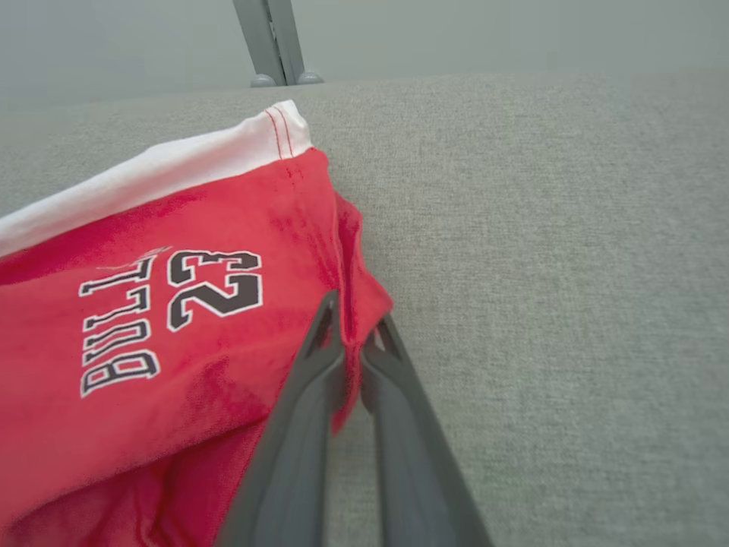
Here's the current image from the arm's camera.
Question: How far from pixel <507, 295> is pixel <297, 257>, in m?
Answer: 0.081 m

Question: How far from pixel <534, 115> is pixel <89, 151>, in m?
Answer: 0.275 m

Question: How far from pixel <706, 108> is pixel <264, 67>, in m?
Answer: 0.512 m

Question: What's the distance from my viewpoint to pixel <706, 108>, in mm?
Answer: 214 mm

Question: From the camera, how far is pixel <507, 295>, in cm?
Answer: 14.8 cm

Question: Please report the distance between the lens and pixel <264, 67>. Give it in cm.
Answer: 53.9 cm

